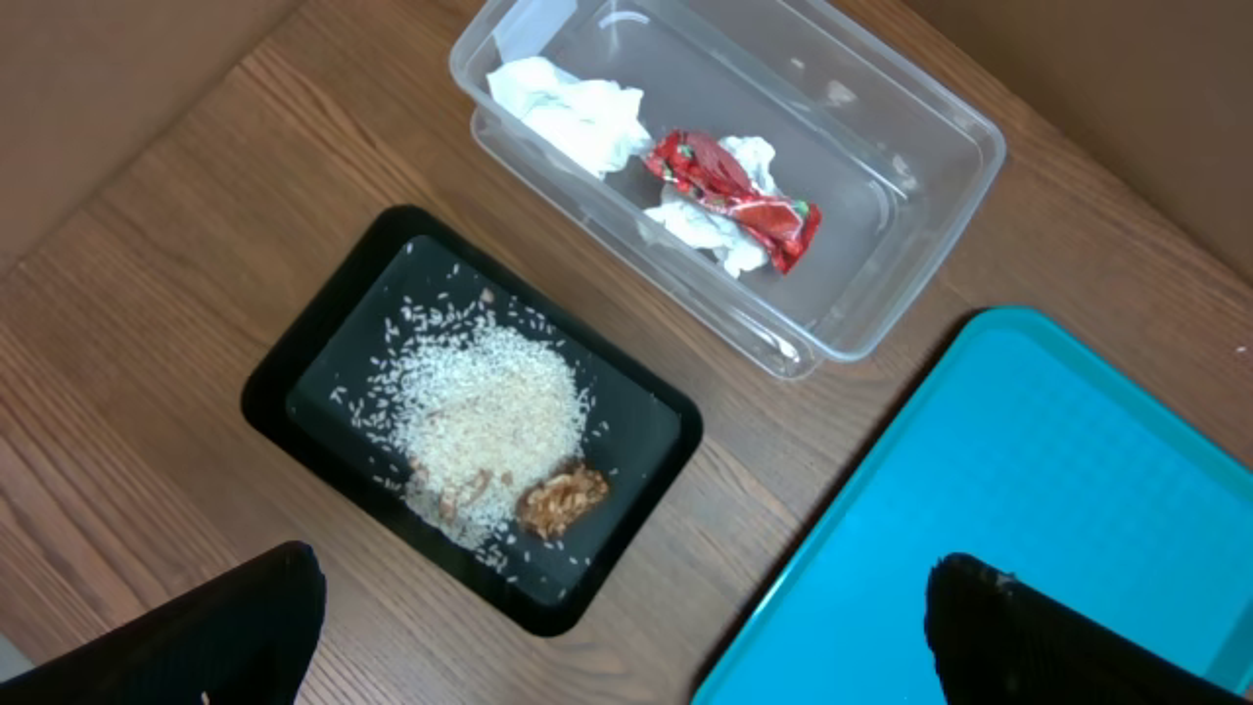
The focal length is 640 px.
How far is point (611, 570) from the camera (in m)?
0.45
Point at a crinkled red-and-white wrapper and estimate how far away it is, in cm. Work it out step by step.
Location: (735, 190)
Edges: (666, 137), (808, 247)
Span in pixels = sqrt((808 - 666)^2 + (247 - 137)^2) = 180 px
Physical span ≈ 12.7 cm
Distance = focal length * physical span / span in pixels = 640 * 12.7 / 180 = 45.2 cm
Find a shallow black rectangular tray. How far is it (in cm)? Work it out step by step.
Location: (322, 400)
Edges: (312, 300), (636, 534)
Span in pixels = sqrt((636 - 312)^2 + (534 - 300)^2) = 400 px
Physical span ≈ 27.9 cm
Distance = focal length * physical span / span in pixels = 640 * 27.9 / 400 = 44.6 cm
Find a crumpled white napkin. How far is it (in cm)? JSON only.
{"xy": [568, 108], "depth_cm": 45.4}
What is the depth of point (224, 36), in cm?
46.3
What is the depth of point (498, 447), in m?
0.46
